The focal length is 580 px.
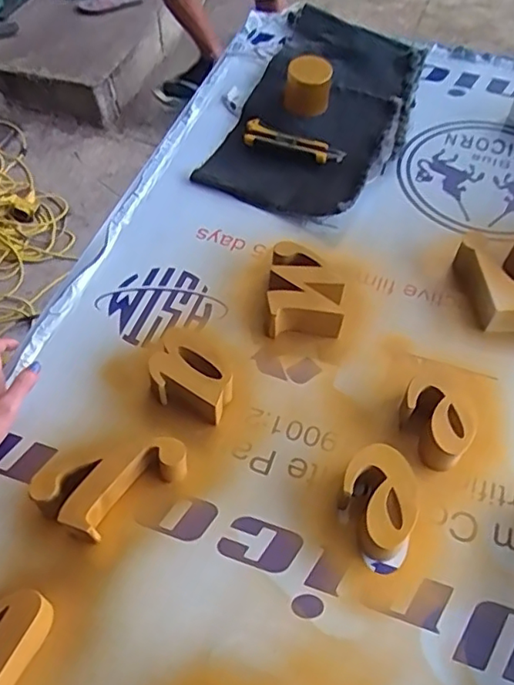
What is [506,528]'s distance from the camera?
20.87 inches

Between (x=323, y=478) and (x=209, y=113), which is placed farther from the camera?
(x=209, y=113)

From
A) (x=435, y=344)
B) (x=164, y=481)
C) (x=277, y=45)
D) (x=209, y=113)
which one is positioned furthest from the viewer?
(x=277, y=45)

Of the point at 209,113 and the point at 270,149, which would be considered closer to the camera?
the point at 270,149

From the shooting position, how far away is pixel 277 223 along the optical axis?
789mm

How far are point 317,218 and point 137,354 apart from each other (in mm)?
301

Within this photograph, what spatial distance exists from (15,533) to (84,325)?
25.3 centimetres

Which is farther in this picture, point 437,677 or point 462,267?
point 462,267

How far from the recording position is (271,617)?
482mm

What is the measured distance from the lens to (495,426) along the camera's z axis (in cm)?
59.7

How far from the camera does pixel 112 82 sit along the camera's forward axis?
94.38 inches

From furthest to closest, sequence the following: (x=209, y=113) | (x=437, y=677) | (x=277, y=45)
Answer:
(x=277, y=45), (x=209, y=113), (x=437, y=677)

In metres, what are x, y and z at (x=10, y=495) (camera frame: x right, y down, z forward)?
(-0.233, 0.145, 0.541)

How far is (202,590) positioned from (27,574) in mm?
156

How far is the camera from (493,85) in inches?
39.31

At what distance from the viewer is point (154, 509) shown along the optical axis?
53.8 cm

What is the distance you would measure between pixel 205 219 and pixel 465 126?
0.43 meters

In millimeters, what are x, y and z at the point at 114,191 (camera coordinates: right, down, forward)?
(-502, -528, 2089)

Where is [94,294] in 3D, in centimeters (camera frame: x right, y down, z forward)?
(-19.5, -5.6, 70.1)

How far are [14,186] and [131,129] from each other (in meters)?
0.60

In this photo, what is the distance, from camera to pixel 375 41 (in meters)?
1.06

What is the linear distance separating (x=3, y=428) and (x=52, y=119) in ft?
7.14

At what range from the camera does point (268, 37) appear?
1075 millimetres
